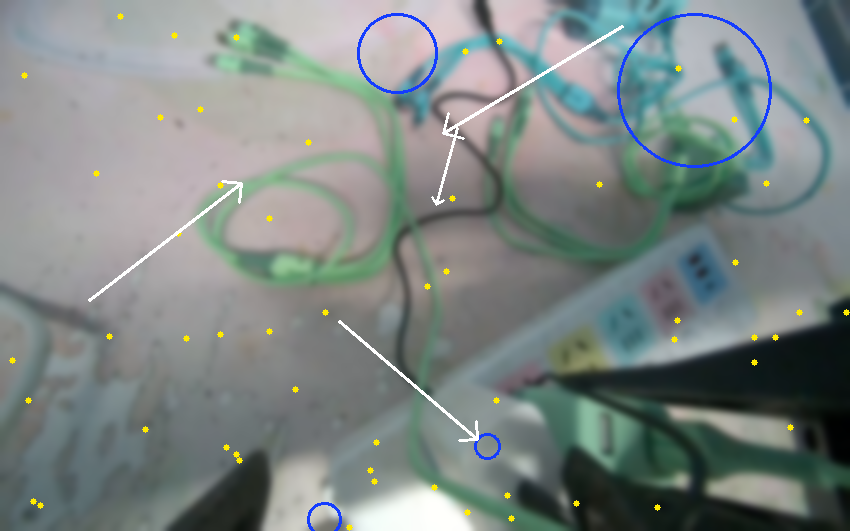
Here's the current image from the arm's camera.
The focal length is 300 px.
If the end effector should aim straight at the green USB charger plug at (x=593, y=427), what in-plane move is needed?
right by 0.057 m / up by 0.011 m
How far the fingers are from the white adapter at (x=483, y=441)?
0.023 m
